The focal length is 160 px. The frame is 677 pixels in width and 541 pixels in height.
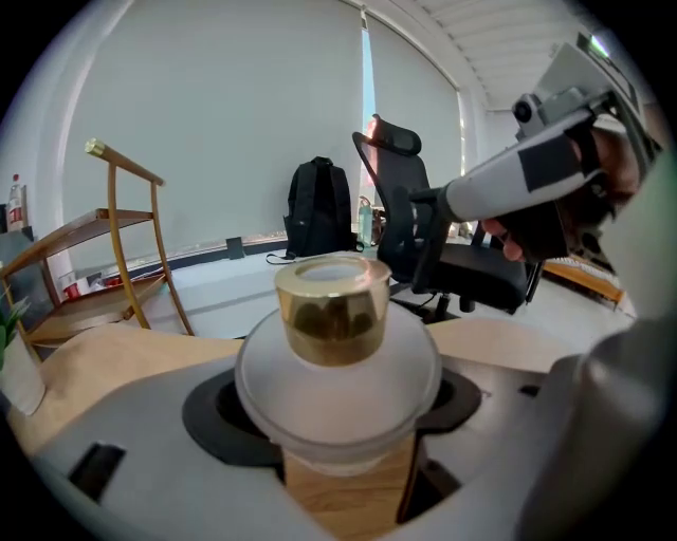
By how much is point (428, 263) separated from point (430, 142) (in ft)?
5.29

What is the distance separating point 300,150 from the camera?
2.410 ft

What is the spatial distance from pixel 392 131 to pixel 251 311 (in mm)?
1191

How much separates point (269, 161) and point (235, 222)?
0.35m

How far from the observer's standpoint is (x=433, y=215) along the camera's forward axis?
1.248 feet

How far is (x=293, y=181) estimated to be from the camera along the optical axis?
2.314 ft

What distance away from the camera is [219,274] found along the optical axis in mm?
594

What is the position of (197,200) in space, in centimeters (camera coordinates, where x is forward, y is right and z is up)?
(56.0, -65.7, 33.4)

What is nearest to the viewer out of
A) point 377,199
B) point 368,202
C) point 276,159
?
point 276,159

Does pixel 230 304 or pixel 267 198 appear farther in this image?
pixel 267 198

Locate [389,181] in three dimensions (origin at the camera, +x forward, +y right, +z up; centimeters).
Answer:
(67.8, 23.8, 43.0)

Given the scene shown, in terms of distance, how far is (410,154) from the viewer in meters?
0.78

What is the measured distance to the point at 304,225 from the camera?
2.339ft

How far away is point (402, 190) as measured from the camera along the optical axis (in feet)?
2.33

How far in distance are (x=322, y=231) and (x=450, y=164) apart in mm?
1936

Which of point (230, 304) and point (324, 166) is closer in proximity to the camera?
point (230, 304)

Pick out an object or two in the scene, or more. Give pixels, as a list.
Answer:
- gold lid (330,308)

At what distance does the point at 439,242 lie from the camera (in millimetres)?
402
